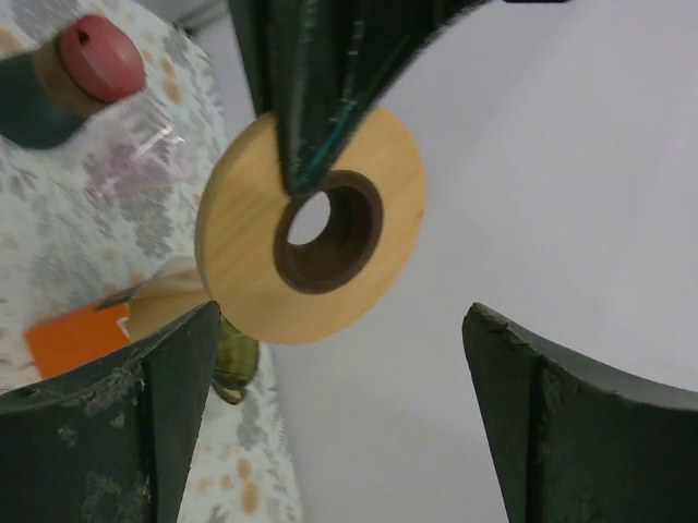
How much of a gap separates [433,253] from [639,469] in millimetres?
582

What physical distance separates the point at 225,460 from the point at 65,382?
21.49 inches

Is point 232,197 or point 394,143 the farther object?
point 394,143

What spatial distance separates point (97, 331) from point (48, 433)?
325 mm

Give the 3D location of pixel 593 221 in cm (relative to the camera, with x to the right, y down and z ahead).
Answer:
(32.5, -5.5, 56.0)

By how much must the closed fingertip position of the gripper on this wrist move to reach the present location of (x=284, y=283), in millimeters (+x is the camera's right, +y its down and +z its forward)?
(-26, -8, 42)

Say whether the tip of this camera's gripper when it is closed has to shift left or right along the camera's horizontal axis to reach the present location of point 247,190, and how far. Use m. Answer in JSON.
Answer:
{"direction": "left", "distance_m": 0.035}

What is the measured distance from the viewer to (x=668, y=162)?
0.528m

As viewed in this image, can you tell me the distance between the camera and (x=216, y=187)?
154mm

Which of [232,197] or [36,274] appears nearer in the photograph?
[232,197]

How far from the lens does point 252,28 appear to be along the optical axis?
15.0 centimetres

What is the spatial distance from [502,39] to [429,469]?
0.633 m

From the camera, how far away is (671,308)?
20.74 inches

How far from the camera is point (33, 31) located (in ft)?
1.517

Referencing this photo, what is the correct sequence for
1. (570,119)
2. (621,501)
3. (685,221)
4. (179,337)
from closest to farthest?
(621,501) → (179,337) → (685,221) → (570,119)

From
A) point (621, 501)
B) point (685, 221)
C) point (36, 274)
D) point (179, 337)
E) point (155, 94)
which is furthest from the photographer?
point (155, 94)

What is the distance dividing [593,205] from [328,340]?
0.429 meters

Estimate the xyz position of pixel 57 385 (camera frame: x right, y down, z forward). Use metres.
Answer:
(-0.056, 0.024, 0.082)

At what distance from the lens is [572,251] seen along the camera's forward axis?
1.868ft

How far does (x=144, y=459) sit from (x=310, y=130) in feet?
0.378

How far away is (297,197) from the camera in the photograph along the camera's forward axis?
17.0 cm

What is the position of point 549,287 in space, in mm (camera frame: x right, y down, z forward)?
(275, 33, 579)

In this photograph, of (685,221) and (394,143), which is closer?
(394,143)

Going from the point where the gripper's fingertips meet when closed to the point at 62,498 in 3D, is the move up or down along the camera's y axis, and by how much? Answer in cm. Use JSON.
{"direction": "down", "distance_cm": 2.0}

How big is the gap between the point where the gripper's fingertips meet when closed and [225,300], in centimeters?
5.4

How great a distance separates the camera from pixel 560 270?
1.884 ft

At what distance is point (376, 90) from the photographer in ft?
0.541
